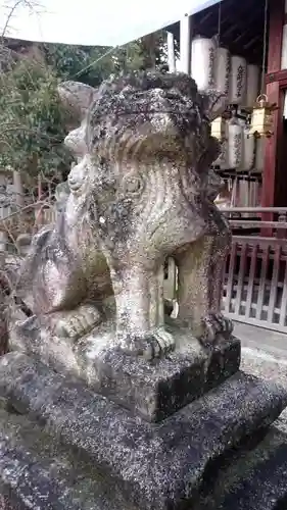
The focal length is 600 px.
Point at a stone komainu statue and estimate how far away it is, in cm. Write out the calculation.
Position in the image: (136, 215)
Edges: (117, 342), (154, 74)
Span in the image = √((154 − 117)² + (342 − 74)²) = 271 px
Real span ≈ 81.9 cm
Distance from the camera = focal length × real span ÷ span in the image = 600 × 81.9 ÷ 271 = 181.3 cm
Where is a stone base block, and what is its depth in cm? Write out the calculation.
Position in the image: (136, 372)
Edges: (11, 346), (234, 372)
Span in the image = √((234 − 11)² + (372 − 346)²) = 225 px
Real span ≈ 69.1 cm
Distance from the camera = focal length × real span ÷ span in the image = 600 × 69.1 ÷ 225 = 184.3 cm
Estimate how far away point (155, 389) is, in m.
1.721
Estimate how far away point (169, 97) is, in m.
1.704
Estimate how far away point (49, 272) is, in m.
2.028
